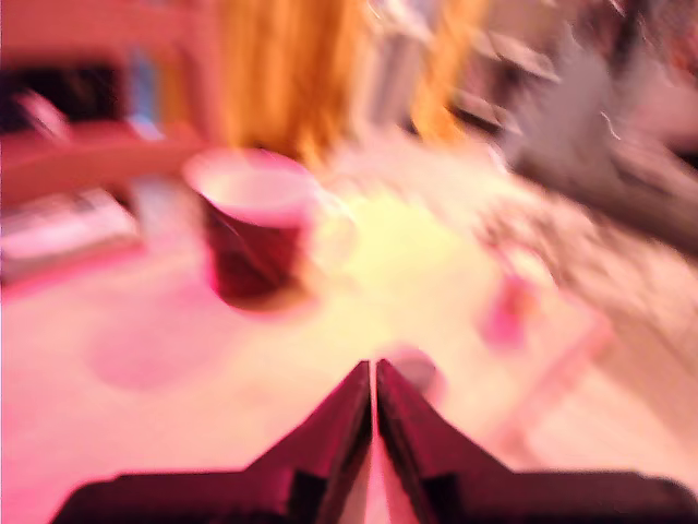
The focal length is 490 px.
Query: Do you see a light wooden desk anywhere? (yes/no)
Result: yes
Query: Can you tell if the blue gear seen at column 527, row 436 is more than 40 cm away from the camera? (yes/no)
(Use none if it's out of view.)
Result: none
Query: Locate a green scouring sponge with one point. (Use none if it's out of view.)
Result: none
